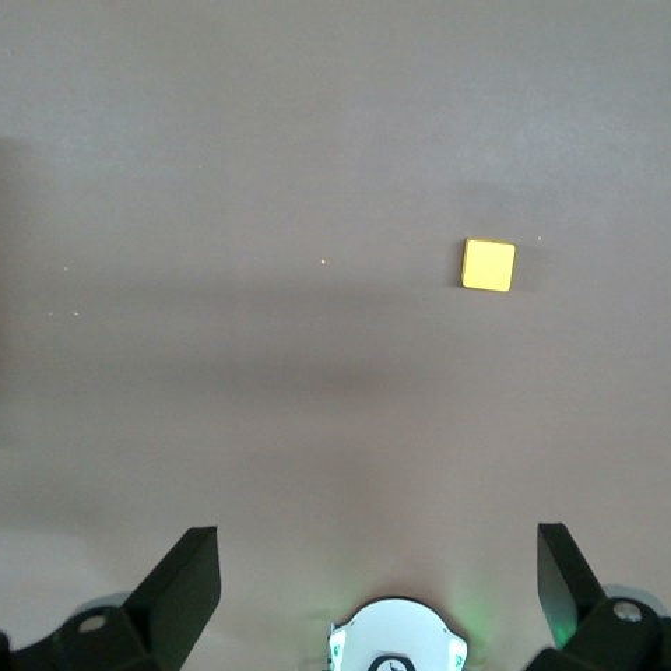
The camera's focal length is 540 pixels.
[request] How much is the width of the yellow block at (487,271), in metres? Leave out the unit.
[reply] 0.052
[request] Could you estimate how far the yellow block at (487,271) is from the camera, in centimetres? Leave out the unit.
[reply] 57.5
